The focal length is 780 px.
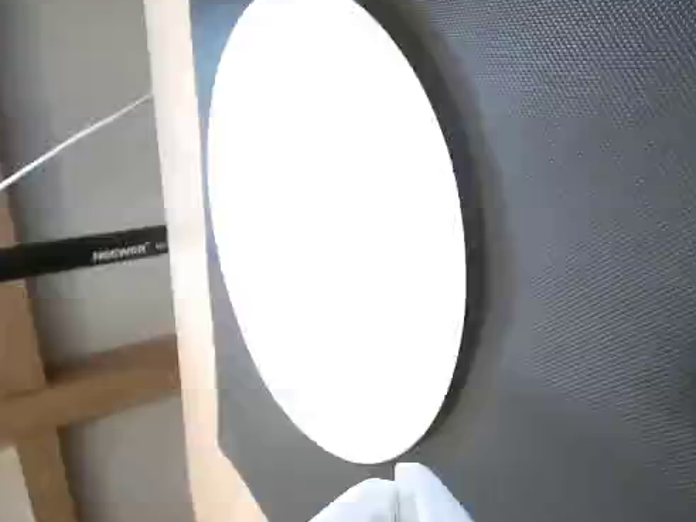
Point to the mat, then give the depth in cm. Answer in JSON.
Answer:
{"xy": [614, 268], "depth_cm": 15.1}

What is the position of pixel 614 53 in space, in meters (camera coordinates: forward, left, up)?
(0.136, -0.051, 0.040)

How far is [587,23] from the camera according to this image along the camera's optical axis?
0.457ft

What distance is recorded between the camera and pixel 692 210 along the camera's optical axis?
13.1 centimetres

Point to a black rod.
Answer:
(6,268)

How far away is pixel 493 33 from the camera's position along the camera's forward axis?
0.525 feet

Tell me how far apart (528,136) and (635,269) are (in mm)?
37

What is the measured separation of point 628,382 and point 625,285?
22mm

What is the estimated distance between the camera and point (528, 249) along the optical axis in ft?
0.556

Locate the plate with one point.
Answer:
[340, 211]

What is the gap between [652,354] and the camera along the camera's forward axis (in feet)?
0.483

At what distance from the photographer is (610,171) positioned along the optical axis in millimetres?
145

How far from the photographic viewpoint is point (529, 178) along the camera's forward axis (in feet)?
0.539

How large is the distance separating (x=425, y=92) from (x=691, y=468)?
0.349 feet

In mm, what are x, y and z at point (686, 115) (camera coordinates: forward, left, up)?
(127, -61, 26)

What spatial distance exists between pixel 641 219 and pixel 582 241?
0.017 m

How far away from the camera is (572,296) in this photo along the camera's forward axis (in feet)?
0.533
